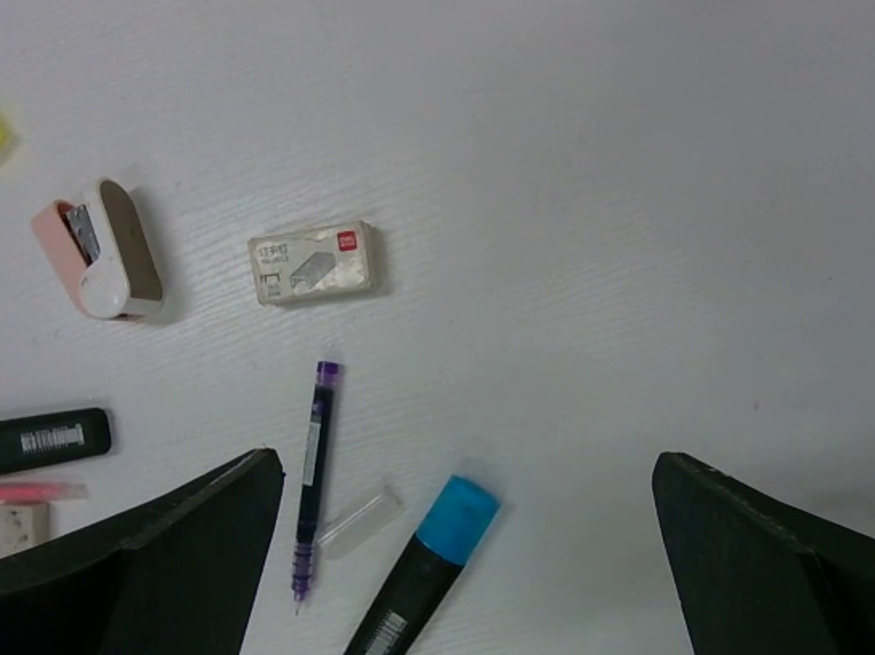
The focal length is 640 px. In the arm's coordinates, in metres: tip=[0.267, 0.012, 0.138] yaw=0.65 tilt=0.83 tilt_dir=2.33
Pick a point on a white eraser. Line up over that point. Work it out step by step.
White eraser: at (21, 519)
Where the gripper would land: (505, 413)
Gap right in the picture ≈ -0.242 m
Gap up in the picture ≈ -0.054 m
Picture right, in the arm's axes = (cos(yaw), sin(yaw)) = (cos(0.65), sin(0.65)) = (0.796, 0.605)
Picture up, in the arm's axes = (-sin(yaw), cos(yaw)) = (-0.605, 0.796)
Move = gap right * picture right + gap up * picture up = -0.242 * (0.796, 0.605) + (-0.054) * (-0.605, 0.796) = (-0.160, -0.189) m
New position = tip + move = (0.267, 0.012) + (-0.160, -0.189) = (0.107, -0.177) m
Distance to move = sqrt((-0.160)^2 + (-0.189)^2) = 0.248 m
Lined up before moving (within 0.02 m)? 0.248 >= 0.02, so no
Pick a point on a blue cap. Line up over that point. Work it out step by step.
Blue cap: at (463, 511)
Where the gripper would land: (505, 413)
Gap right in the picture ≈ -0.018 m
Gap up in the picture ≈ -0.042 m
Picture right, in the arm's axes = (cos(yaw), sin(yaw)) = (cos(0.65), sin(0.65)) = (0.796, 0.605)
Picture up, in the arm's axes = (-sin(yaw), cos(yaw)) = (-0.605, 0.796)
Move = gap right * picture right + gap up * picture up = -0.018 * (0.796, 0.605) + (-0.042) * (-0.605, 0.796) = (0.011, -0.044) m
New position = tip + move = (0.267, 0.012) + (0.011, -0.044) = (0.278, -0.032) m
Distance to move = sqrt(0.011^2 + (-0.044)^2) = 0.045 m
Lined up before moving (within 0.02 m)? 0.045 >= 0.02, so no
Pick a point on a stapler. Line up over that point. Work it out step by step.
Stapler: at (92, 241)
Where the gripper would land: (505, 413)
Gap right in the picture ≈ -0.186 m
Gap up in the picture ≈ 0.080 m
Picture right, in the arm's axes = (cos(yaw), sin(yaw)) = (cos(0.65), sin(0.65)) = (0.796, 0.605)
Picture up, in the arm's axes = (-sin(yaw), cos(yaw)) = (-0.605, 0.796)
Move = gap right * picture right + gap up * picture up = -0.186 * (0.796, 0.605) + 0.080 * (-0.605, 0.796) = (-0.196, -0.049) m
New position = tip + move = (0.267, 0.012) + (-0.196, -0.049) = (0.071, -0.037) m
Distance to move = sqrt((-0.196)^2 + (-0.049)^2) = 0.202 m
Lined up before moving (within 0.02 m)? 0.202 >= 0.02, so no
